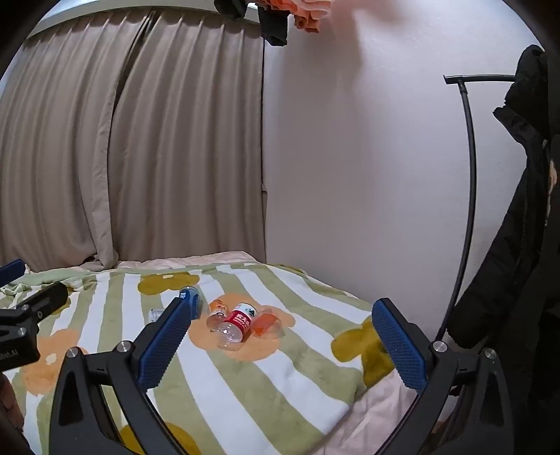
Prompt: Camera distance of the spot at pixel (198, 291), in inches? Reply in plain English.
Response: The distance between the lens and the spot at pixel (198, 291) is 23.7 in.

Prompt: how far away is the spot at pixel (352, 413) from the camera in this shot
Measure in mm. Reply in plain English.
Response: The camera is separated from the spot at pixel (352, 413) by 256 mm.

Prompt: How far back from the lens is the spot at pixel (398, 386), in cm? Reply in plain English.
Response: The depth of the spot at pixel (398, 386) is 27.9 cm.

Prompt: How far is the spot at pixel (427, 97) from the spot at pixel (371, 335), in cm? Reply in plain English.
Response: Between the spot at pixel (427, 97) and the spot at pixel (371, 335), the distance is 66.2 cm.

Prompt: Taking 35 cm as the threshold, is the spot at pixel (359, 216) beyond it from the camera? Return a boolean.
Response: True

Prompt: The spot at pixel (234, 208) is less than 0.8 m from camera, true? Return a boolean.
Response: False

